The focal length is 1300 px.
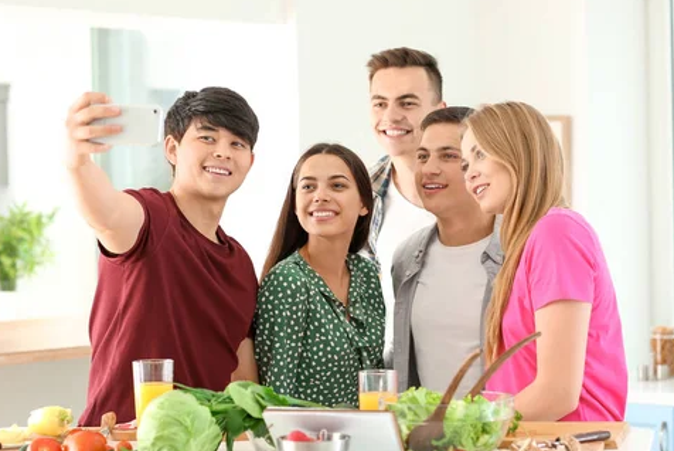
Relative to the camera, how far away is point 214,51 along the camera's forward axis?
605 cm

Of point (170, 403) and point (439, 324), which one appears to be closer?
point (170, 403)

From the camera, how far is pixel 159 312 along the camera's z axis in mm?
2753

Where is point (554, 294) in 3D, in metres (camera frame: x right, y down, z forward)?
(0.43, 0.14, 2.58)

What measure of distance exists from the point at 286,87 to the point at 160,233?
2.12 m

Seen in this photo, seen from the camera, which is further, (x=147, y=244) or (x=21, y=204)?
(x=21, y=204)

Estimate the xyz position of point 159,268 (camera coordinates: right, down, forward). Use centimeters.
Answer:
(-37, 9, 275)

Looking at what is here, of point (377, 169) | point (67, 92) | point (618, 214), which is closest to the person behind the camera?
point (377, 169)

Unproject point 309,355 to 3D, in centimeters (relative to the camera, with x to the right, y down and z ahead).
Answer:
(-6, 30, 299)

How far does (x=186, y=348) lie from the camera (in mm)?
2805

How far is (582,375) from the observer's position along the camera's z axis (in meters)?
2.61

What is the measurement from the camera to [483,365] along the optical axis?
10.0 ft

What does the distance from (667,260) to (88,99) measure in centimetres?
362

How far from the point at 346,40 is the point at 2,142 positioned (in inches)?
218

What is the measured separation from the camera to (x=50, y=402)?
4.64 m

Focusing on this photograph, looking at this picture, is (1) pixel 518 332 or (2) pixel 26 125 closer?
(1) pixel 518 332

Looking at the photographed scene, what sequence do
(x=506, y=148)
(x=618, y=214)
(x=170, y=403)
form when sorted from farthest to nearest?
(x=618, y=214) > (x=506, y=148) > (x=170, y=403)

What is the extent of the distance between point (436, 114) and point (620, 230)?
2267 mm

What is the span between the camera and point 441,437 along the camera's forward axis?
7.69 feet

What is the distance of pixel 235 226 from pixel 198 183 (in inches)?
98.5

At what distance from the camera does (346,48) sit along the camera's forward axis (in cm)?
492

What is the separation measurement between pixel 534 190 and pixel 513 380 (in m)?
0.40

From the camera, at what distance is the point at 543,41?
535 centimetres
